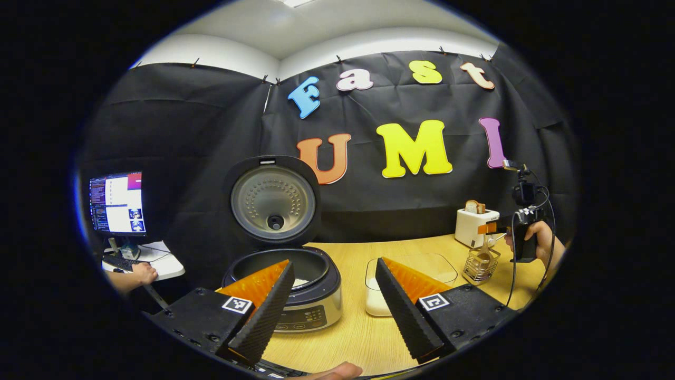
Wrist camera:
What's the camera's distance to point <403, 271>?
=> Estimated at 11.1 centimeters.
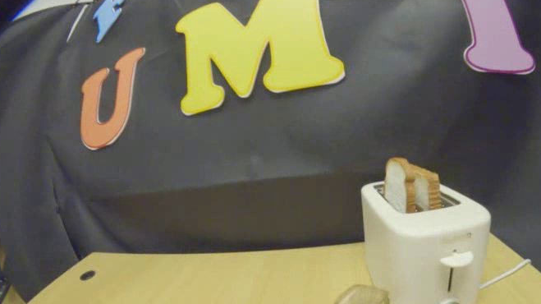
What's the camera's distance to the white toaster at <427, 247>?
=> Estimated at 21.8 centimeters.
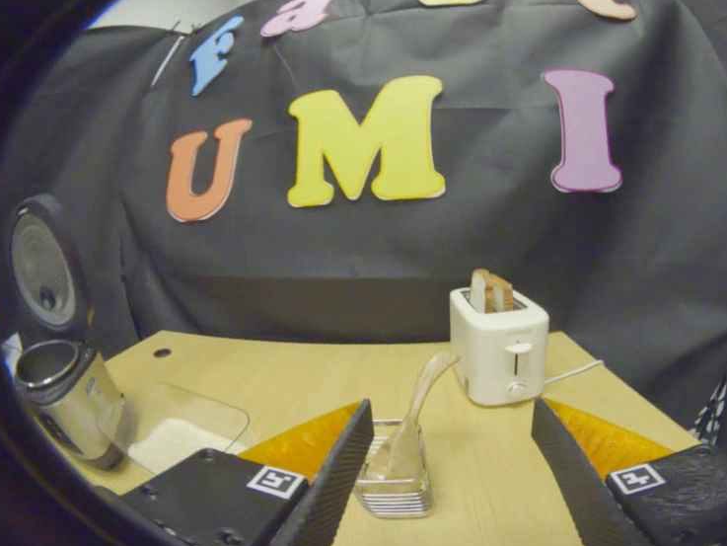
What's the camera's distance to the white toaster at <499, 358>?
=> Estimated at 40.2 centimeters.
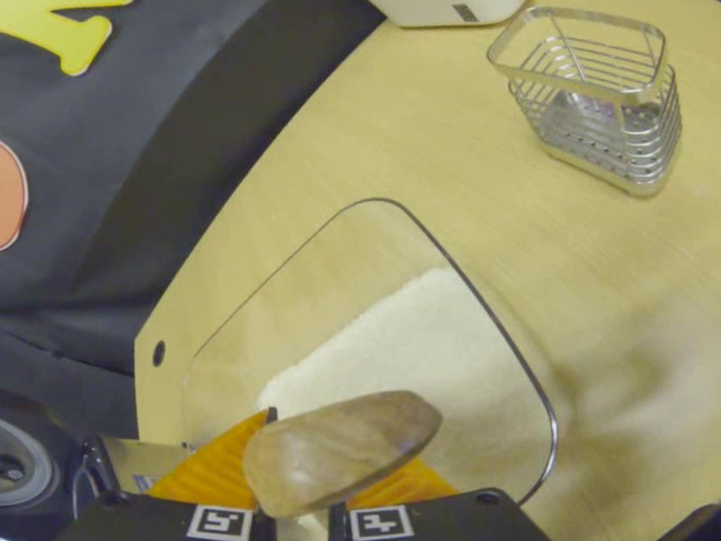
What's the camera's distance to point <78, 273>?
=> Estimated at 61.0 centimeters.
